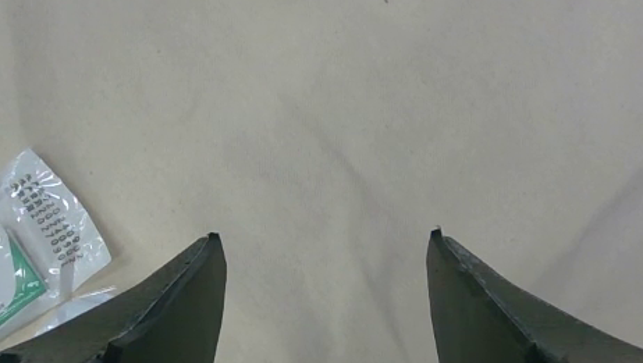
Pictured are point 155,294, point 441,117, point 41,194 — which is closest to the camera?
point 155,294

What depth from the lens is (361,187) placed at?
0.855 ft

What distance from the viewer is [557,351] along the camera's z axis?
7.7 centimetres

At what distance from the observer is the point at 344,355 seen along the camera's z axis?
0.247 meters

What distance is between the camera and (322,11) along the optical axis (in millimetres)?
274

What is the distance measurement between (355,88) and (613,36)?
12.7cm

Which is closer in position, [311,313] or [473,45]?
[311,313]

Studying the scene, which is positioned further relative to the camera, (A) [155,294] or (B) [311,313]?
(B) [311,313]

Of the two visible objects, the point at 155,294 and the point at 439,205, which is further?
the point at 439,205

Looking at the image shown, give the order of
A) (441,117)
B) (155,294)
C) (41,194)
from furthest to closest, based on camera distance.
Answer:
(441,117) → (41,194) → (155,294)

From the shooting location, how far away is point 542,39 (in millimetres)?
279

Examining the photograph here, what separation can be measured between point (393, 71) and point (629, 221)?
0.126m

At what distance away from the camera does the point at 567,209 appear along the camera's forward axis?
0.870ft

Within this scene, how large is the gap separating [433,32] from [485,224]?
0.091 meters

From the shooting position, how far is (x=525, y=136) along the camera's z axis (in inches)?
10.62

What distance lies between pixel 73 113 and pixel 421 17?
160 millimetres

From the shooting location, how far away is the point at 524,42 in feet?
0.912

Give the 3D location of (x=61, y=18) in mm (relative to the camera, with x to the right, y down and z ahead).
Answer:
(-113, -71, 264)

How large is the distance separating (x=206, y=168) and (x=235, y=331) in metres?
0.069

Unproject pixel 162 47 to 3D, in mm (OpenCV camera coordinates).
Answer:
(-70, -59, 265)

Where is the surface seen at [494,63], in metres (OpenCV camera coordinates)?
(0.080, -0.054, 0.275)

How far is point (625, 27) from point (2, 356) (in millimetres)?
293

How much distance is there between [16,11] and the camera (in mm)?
263
